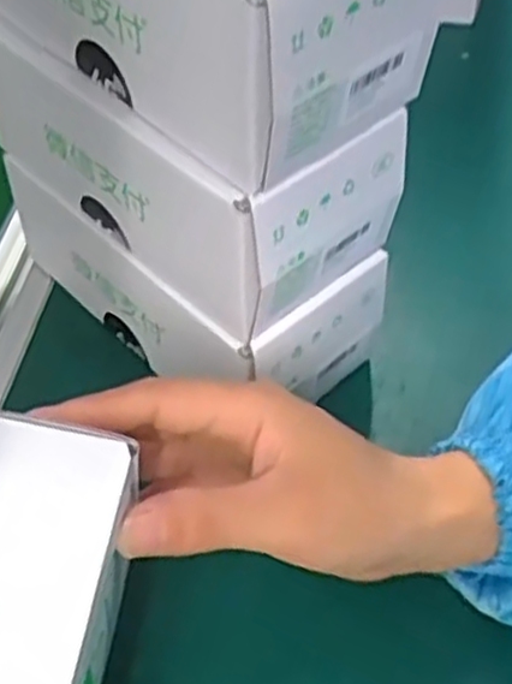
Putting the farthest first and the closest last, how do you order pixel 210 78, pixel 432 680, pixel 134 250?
pixel 134 250, pixel 432 680, pixel 210 78

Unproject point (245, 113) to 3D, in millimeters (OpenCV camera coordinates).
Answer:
(-3, -73, 278)

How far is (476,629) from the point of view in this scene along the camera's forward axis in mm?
356

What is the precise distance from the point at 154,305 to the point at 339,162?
0.394 ft

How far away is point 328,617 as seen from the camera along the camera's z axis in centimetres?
35.6

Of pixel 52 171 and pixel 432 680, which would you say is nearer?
pixel 432 680

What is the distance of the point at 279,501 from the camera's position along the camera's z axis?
0.302 metres

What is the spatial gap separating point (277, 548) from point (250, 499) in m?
0.020

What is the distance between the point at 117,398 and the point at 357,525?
0.094 metres

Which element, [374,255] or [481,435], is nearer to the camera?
[481,435]

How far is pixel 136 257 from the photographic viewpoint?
0.387m

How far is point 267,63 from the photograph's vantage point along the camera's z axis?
25.6 centimetres

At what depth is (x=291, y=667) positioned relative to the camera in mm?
348

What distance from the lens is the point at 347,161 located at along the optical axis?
1.072 feet

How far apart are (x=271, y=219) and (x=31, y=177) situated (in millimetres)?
168

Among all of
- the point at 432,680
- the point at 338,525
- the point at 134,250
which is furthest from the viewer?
the point at 134,250

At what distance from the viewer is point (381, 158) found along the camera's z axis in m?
0.346

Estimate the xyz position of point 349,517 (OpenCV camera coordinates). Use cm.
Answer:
(3.2, 6.0, 31.2)

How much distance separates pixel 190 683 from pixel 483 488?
0.432 feet

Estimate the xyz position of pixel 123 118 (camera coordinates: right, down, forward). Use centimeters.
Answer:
(-5.1, -8.5, 33.1)

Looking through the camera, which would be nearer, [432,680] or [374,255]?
[432,680]

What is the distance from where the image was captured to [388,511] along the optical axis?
320 millimetres

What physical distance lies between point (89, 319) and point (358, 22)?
0.241m
